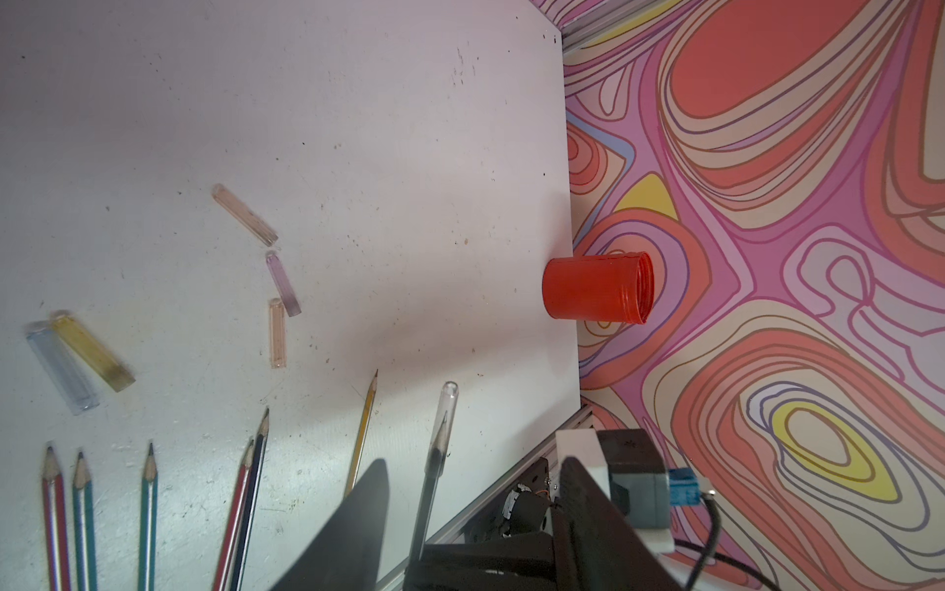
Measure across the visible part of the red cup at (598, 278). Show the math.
True size ≈ 9.9 cm
Opposite edges: (598, 255), (598, 321)
Size in pixels = 321 - 255 = 66 px
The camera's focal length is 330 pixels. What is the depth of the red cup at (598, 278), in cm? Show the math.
Distance from the camera = focal length · true size / size in pixels = 330 · 9.9 / 66 = 49.5 cm
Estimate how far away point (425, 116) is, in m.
0.385
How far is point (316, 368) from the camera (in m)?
0.287
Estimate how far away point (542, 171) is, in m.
0.580
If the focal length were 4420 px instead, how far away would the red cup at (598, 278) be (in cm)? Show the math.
Distance from the camera = focal length · true size / size in pixels = 4420 · 9.9 / 66 = 663.0 cm
